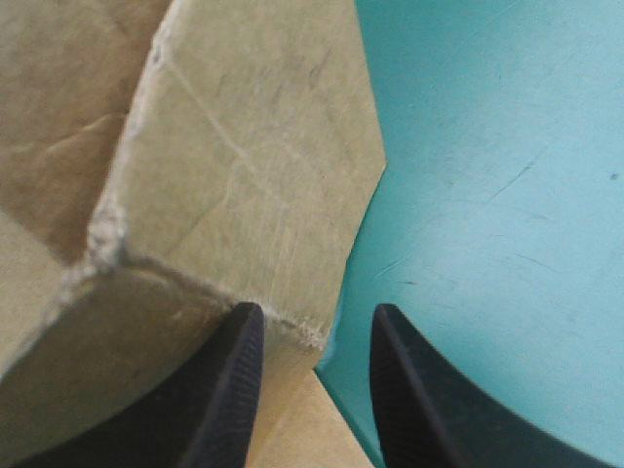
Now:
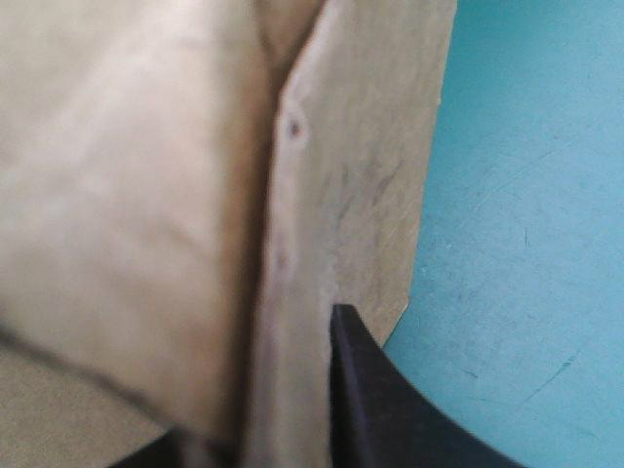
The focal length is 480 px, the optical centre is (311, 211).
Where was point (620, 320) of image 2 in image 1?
[573, 129]
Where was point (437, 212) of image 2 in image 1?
[423, 57]
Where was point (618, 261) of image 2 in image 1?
[575, 83]
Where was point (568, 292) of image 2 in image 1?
[531, 112]
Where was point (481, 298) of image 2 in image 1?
[458, 124]
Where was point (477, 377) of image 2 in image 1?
[453, 184]
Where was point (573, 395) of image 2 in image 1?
[530, 190]
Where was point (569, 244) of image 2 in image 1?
[535, 72]
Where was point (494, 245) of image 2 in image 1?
[471, 79]
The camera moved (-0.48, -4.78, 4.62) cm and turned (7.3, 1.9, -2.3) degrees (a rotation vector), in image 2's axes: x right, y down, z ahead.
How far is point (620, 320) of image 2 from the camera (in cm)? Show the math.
Match in image 1: (573, 129)
Lens distortion: small
With the camera's turn undone = (573, 129) rotated by (-7.3, -1.9, 2.3) degrees = (551, 202)
Disparity in y = 202 − 320 = -118 px
Pixels from centre = 202 − 211 = -9 px
Depth = (focal length × move down − pixels from centre × move ahead) / disparity = (480 × (-4.78) − (-9) × 4.62) / (-118) = (-2294.4 − (-41.58)) / (-118) = -2252.82 / (-118) = 19.1 cm
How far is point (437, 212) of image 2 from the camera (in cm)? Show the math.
Match in image 1: (423, 57)
Lens distortion: small
With the camera's turn undone = (423, 57) rotated by (-7.3, -1.9, 2.3) degrees = (408, 127)
Disparity in y = 127 − 212 = -85 px
Pixels from centre = 127 − 211 = -84 px
Depth = (focal length × move down − pixels from centre × move ahead) / disparity = (480 × (-4.78) − (-84) × 4.62) / (-85) = (-2294.4 − (-388.08)) / (-85) = -1906.32 / (-85) = 22.4 cm
